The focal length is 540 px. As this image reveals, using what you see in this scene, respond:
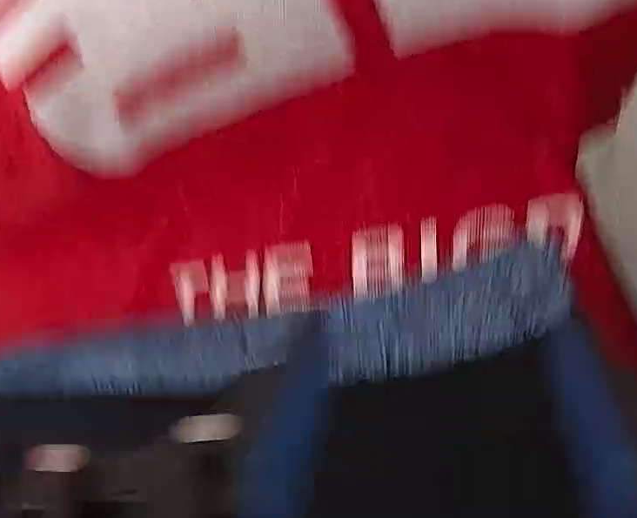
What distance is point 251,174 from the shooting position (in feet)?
0.876

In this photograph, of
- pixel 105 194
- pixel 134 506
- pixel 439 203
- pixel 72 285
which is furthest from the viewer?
pixel 72 285

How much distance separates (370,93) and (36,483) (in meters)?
0.193

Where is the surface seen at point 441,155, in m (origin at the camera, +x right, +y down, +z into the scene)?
(0.055, -0.046, 0.232)

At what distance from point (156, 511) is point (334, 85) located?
18.6 centimetres

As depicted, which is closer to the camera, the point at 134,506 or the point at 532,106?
the point at 134,506

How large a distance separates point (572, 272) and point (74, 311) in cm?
29.0

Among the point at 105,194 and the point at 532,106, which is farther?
the point at 105,194

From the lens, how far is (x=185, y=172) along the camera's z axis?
269 mm

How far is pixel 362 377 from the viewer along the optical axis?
0.705 feet

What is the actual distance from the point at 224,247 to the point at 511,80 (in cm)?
16.2

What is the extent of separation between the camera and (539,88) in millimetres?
203

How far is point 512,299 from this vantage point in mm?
200

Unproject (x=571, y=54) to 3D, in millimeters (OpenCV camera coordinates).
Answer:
(100, -82, 188)

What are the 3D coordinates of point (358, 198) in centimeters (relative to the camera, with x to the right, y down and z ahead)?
(1.8, -2.8, 24.8)

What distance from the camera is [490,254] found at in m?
0.213

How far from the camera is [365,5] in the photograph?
0.180m

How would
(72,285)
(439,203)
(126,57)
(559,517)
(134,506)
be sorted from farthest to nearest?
1. (72,285)
2. (439,203)
3. (126,57)
4. (559,517)
5. (134,506)

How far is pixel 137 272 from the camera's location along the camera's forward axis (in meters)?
0.301

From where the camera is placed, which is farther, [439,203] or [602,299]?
[439,203]

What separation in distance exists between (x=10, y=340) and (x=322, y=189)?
276mm

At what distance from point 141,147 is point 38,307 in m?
0.174

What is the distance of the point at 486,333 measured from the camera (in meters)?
0.200
